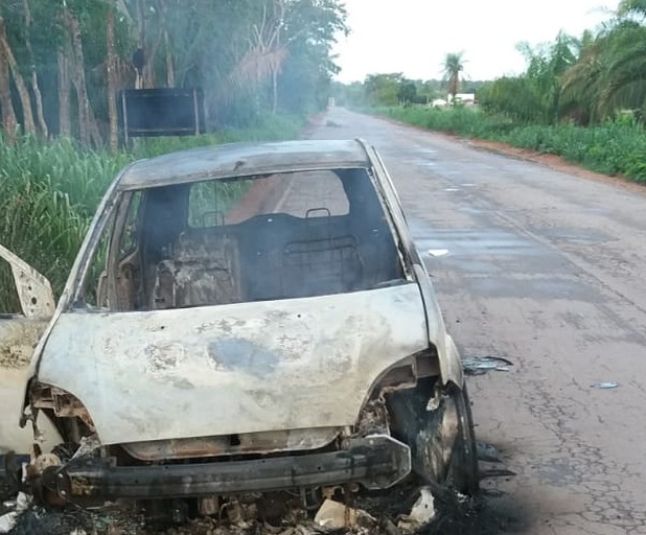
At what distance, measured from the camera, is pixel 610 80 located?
2879 centimetres

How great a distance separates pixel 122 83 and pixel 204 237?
18929 millimetres

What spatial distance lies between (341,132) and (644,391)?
5240 cm

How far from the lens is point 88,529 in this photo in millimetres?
4047

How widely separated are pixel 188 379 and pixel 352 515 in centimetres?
92

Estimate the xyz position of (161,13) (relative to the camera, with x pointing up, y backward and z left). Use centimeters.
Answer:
(612, -2332, 390)

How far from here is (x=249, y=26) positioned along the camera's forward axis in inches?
1276

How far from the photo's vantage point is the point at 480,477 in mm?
4528

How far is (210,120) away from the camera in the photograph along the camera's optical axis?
32.0 meters

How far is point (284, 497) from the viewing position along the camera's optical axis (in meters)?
3.86

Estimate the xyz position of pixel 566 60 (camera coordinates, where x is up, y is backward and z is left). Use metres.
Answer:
(7.85, -37.47, -9.20)

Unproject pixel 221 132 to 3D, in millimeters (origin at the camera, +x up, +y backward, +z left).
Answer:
(4092, -29272, 3095)

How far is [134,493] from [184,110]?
900 cm

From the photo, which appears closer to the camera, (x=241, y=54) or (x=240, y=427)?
(x=240, y=427)

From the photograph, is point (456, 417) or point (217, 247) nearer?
point (456, 417)

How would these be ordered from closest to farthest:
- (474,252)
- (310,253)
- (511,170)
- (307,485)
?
(307,485)
(310,253)
(474,252)
(511,170)

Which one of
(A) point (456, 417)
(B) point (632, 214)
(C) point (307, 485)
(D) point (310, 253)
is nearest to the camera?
(C) point (307, 485)

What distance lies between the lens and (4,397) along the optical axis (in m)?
4.23

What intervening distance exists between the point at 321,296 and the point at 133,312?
2.65 feet

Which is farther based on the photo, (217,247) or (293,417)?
(217,247)

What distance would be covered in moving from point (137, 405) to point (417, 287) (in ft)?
4.43

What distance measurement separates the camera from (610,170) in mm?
24754

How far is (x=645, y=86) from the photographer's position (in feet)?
91.5
